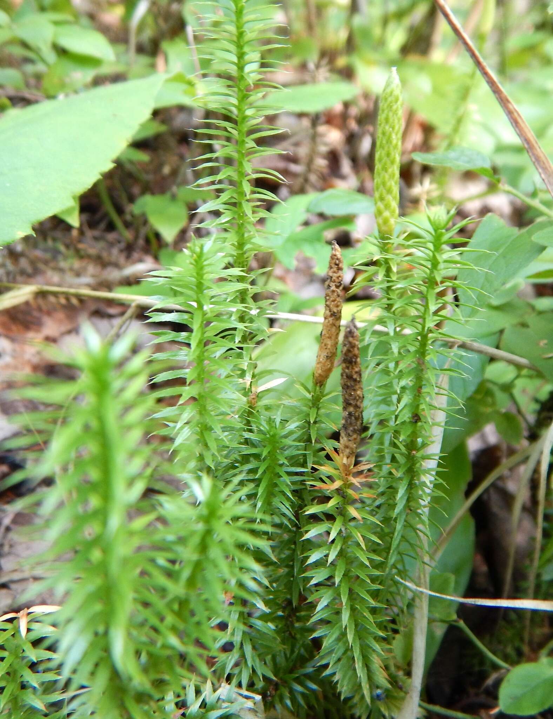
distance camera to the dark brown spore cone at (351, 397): 12.3 cm
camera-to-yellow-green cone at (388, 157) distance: 14.0 cm
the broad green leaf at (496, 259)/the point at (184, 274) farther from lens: The broad green leaf at (496, 259)
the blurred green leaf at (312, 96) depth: 25.2 cm
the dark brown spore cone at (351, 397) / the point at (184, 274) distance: 3.2 cm
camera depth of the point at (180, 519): 10.6 cm
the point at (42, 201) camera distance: 19.3 cm
